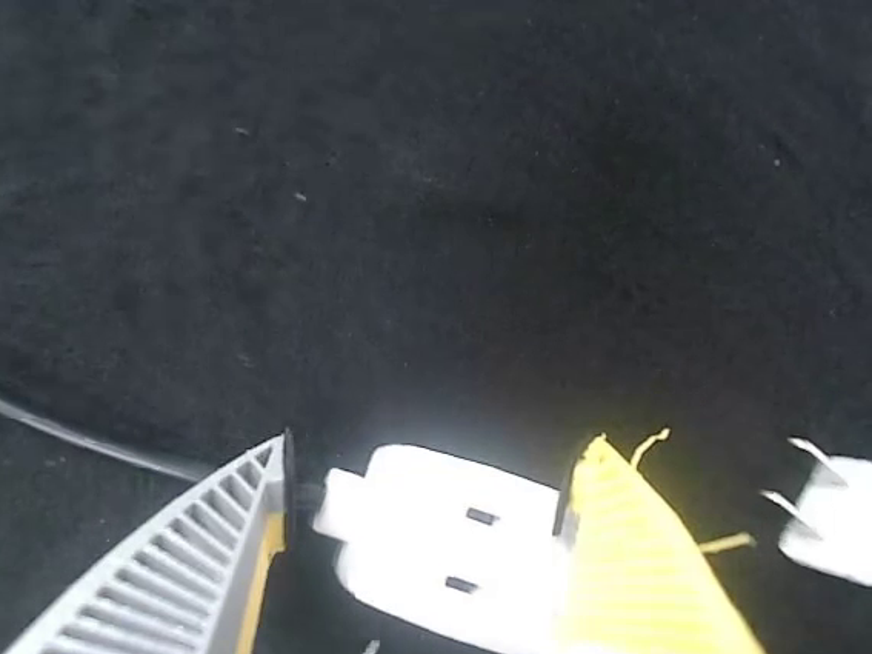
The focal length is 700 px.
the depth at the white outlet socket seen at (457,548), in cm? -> 12.8
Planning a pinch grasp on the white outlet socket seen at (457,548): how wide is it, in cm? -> 3.1
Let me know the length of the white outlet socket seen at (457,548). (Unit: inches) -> 1.7
